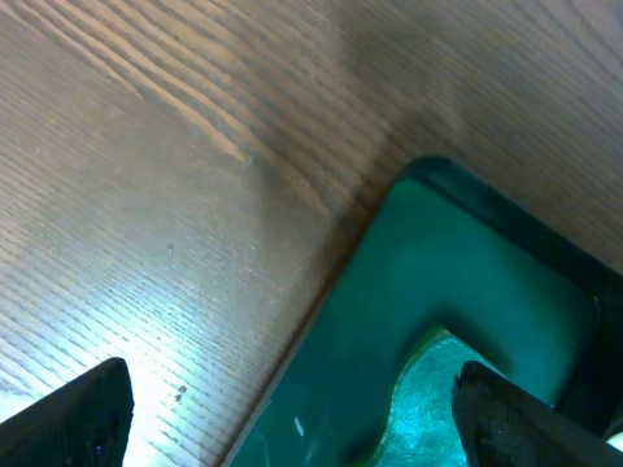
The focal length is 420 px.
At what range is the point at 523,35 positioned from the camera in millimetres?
293

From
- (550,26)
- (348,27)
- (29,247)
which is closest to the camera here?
(29,247)

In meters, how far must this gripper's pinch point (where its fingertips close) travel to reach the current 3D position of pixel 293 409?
0.180

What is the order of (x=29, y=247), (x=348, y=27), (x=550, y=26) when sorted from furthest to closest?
(x=550, y=26)
(x=348, y=27)
(x=29, y=247)

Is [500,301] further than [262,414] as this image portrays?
Yes

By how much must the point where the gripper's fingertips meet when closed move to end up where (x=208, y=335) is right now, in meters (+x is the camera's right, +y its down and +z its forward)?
(-0.058, 0.028, 0.158)

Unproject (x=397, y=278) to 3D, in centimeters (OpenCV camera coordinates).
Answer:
(5.5, 2.9, 27.2)

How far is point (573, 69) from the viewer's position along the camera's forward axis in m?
0.299

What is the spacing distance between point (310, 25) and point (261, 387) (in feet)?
0.755

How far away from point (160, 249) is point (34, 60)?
13.4 centimetres

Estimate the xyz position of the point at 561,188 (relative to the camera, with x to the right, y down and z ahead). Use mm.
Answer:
(172, -31, 296)

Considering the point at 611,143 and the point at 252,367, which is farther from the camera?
the point at 611,143

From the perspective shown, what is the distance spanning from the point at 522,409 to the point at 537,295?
245 mm

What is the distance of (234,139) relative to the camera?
10.18 inches

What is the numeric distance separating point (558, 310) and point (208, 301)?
232mm

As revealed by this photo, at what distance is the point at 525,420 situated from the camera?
0.069 metres

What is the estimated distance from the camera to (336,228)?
268 millimetres

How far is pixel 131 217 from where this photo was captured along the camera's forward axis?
0.247 metres

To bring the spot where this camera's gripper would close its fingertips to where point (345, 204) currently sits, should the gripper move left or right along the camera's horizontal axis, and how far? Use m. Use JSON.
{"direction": "right", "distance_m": 0.026}

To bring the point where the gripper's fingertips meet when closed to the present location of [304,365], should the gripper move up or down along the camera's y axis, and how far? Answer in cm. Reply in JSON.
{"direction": "down", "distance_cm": 4.8}

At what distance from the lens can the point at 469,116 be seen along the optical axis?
28.5 centimetres

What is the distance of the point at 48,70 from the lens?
241mm

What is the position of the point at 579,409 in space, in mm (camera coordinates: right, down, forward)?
(169, 111, 271)

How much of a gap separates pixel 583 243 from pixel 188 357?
0.902ft

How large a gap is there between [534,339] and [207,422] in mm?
219

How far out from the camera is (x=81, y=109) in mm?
244
